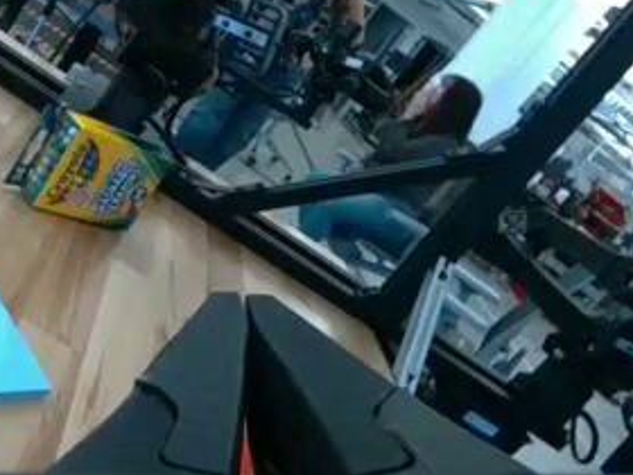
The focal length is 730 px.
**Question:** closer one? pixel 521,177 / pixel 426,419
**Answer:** pixel 426,419

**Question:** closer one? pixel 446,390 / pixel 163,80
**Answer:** pixel 163,80

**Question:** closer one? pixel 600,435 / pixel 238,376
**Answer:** pixel 238,376

